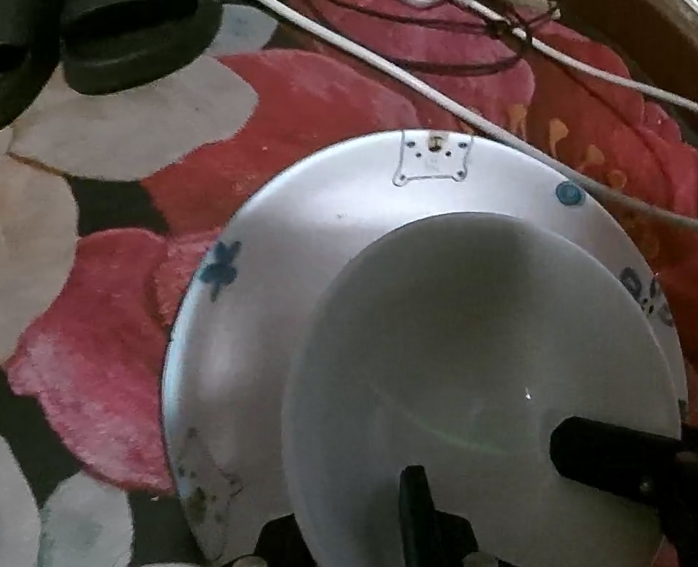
| depth at the plain white plate at pixel x=484, y=378 | 12.7 cm |
| point x=227, y=487 depth from viewpoint | 11.6 cm |
| camera range to the rug at pixel x=11, y=248 | 17.5 cm |
| point x=422, y=361 depth estimate | 12.3 cm |
| more distant: point x=552, y=536 or point x=185, y=117 | point x=185, y=117 |
